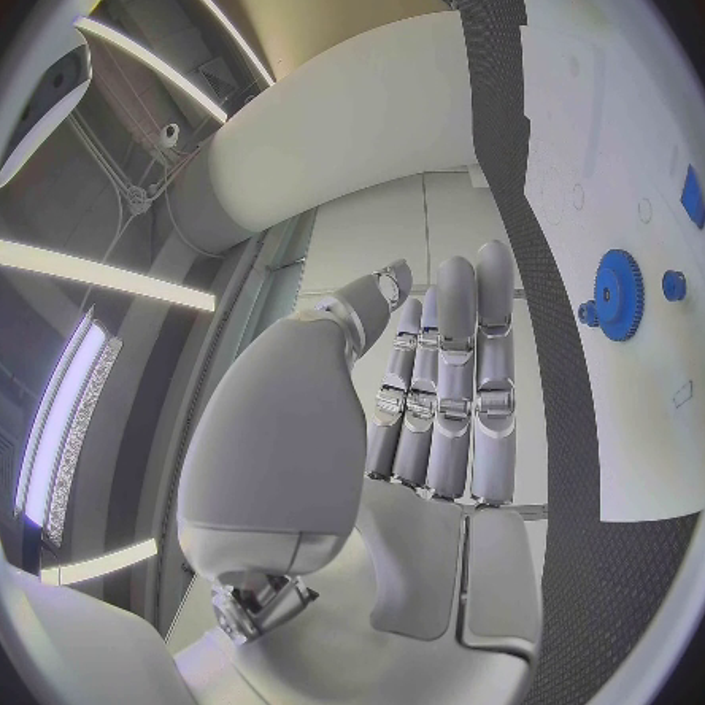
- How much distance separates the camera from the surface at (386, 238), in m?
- 1.316 m
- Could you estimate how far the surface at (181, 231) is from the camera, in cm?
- 141.5 cm
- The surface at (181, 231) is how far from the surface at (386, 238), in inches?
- 67.7 in
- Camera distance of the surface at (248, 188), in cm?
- 119.4 cm
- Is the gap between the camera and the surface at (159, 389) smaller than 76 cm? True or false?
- false
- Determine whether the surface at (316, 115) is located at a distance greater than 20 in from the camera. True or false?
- true
